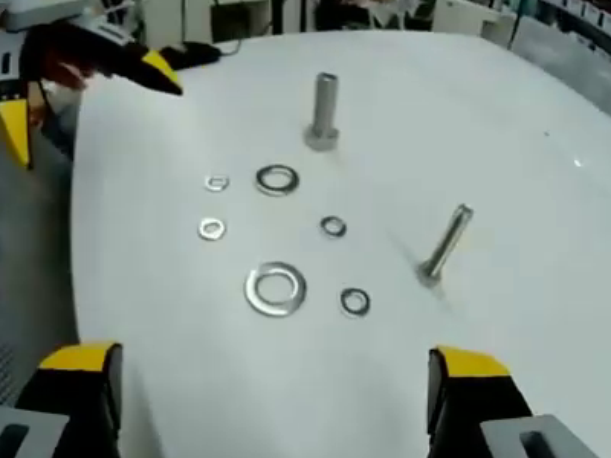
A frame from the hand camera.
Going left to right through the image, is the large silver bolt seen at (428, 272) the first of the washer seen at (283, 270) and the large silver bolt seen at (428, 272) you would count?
no
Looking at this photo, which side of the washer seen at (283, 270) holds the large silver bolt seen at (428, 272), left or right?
right
